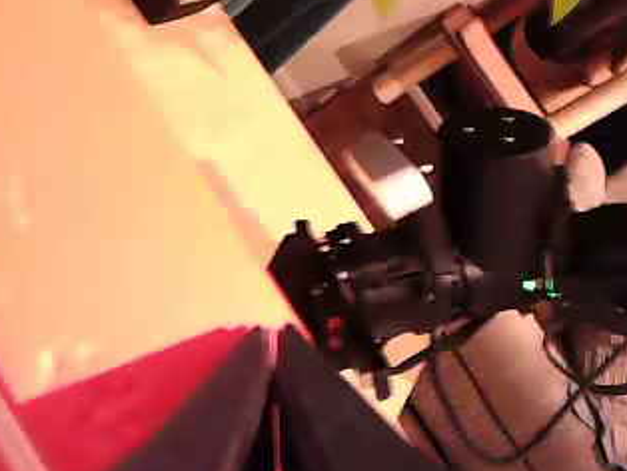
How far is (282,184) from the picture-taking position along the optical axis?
780mm

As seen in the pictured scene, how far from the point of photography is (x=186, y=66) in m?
0.755

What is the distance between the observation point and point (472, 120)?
506mm

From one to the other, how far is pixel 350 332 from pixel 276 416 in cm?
38.5

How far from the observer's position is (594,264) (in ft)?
1.670

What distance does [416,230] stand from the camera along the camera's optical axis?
1.701 feet

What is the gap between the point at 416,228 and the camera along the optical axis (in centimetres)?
51.9

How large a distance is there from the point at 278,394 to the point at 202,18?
740mm

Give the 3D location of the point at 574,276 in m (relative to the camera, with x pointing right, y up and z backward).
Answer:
(0.143, -0.022, -0.514)

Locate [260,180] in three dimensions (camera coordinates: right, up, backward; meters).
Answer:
(-0.045, 0.046, -0.758)

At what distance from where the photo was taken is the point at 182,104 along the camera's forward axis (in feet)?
2.371

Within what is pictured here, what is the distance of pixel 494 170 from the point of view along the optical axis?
481mm

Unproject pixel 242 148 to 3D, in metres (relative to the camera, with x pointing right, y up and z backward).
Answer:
(-0.060, 0.074, -0.758)

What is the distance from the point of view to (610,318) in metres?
0.519
